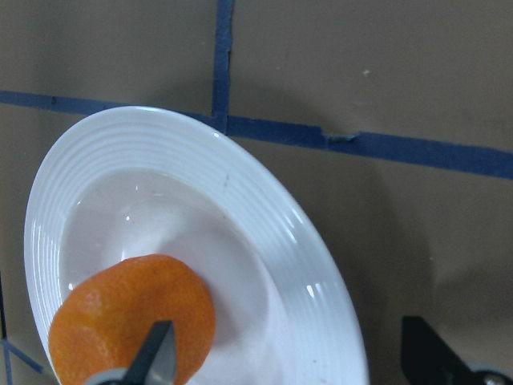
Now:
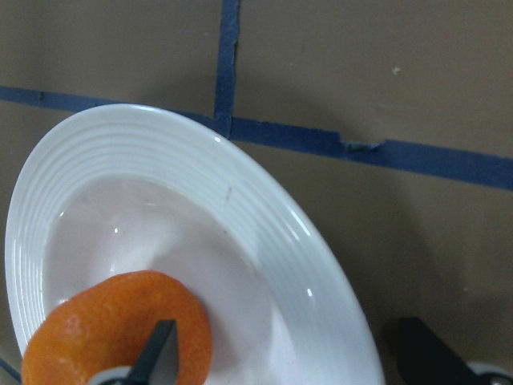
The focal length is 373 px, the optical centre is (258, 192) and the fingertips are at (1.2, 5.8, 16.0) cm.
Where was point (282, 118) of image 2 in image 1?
[272, 115]
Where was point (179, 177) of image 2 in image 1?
[182, 169]
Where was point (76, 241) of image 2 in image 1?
[90, 230]
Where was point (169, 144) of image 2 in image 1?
[173, 140]
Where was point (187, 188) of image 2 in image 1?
[190, 177]
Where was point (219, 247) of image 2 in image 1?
[219, 231]
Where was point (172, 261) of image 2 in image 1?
[178, 245]
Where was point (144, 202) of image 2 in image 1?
[152, 193]
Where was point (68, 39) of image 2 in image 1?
[77, 49]
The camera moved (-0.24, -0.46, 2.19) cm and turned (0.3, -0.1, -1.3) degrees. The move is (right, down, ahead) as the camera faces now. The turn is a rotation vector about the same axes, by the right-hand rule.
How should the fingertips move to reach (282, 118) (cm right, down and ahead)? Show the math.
Same point in image 1: (272, 115)
Lens distortion: small
Without the rotation = (272, 115) rotated by (-0.3, 0.1, 1.3) degrees = (274, 117)
Disparity in x = 274 - 282 = -8 px, too small to triangulate
Depth by eye ~ 15.2 cm
Right of the camera = (x - centre x) * depth / focal length = (282 - 258) * 15.2 / 373 = 1.0 cm
Down from the camera = (y - centre y) * depth / focal length = (118 - 192) * 15.2 / 373 = -3.0 cm
Offset = (right, down, depth) - fingertips = (1.0, -3.0, 15.2) - (1.2, 5.8, 16.0) = (-0.2, -8.8, -0.8) cm
Between the fingers? no
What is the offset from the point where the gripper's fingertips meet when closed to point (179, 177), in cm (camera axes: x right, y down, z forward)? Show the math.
Same point in image 1: (182, 169)
Lens distortion: small
Without the rotation = (182, 169) rotated by (-0.3, 0.1, 1.3) degrees = (183, 169)
Disparity in y = 169 - 177 = -8 px, too small to triangulate
Depth by eye ~ 14.3 cm
Right of the camera = (x - centre x) * depth / focal length = (179 - 258) * 14.3 / 373 = -3.0 cm
Down from the camera = (y - centre y) * depth / focal length = (177 - 192) * 14.3 / 373 = -0.6 cm
Offset = (right, down, depth) - fingertips = (-3.0, -0.6, 14.3) - (1.2, 5.8, 16.0) = (-4.2, -6.4, -1.7) cm
Between the fingers? no
